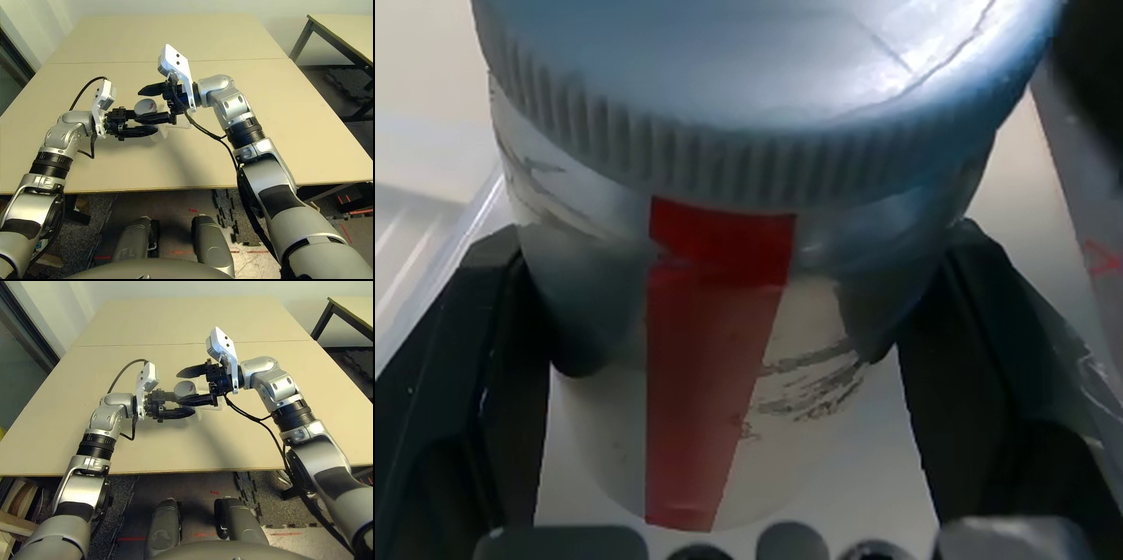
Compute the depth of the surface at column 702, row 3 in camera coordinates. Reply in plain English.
Along the camera's viewing axis, the surface at column 702, row 3 is 2.4 inches out.
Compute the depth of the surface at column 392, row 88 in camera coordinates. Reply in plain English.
Along the camera's viewing axis, the surface at column 392, row 88 is 11.8 inches out.
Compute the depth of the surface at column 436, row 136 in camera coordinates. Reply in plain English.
Along the camera's viewing axis, the surface at column 436, row 136 is 11.2 inches out.
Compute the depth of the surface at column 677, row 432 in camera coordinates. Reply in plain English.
Along the camera's viewing axis, the surface at column 677, row 432 is 4.1 inches out.
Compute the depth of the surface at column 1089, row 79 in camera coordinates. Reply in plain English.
Along the camera's viewing axis, the surface at column 1089, row 79 is 3.8 inches out.
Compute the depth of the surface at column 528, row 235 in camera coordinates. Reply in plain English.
Along the camera's viewing axis, the surface at column 528, row 235 is 3.5 inches out.
